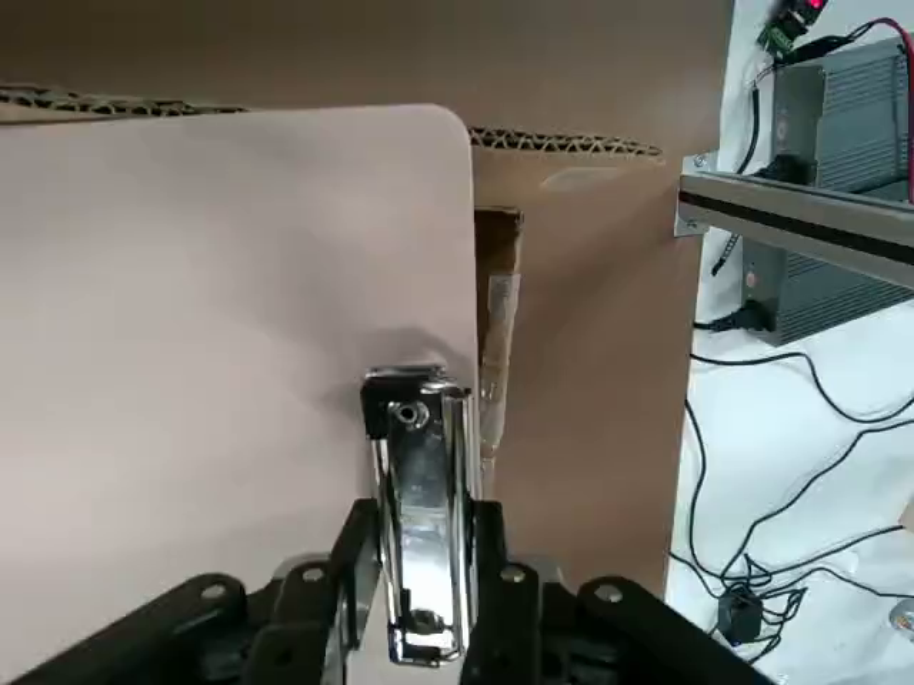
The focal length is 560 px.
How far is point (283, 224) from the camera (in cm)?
13.2
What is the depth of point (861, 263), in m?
0.354
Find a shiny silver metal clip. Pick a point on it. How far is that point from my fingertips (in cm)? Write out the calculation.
Where the fingertips would meet: pixel (430, 530), depth: about 15.6 cm
Shiny silver metal clip: pixel (417, 413), depth: about 13.5 cm
Ahead = object depth - fingertip depth = 13.5 - 15.6 = -2.1 cm
Right of the fingertips: about -0.2 cm
Down from the fingertips: about -3.5 cm
Total distance = sqrt(ahead^2 + right^2 + down^2) = sqrt((-2.1)^2 + (-0.2)^2 + (-3.5)^2) = 4.1 cm
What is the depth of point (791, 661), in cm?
94.7
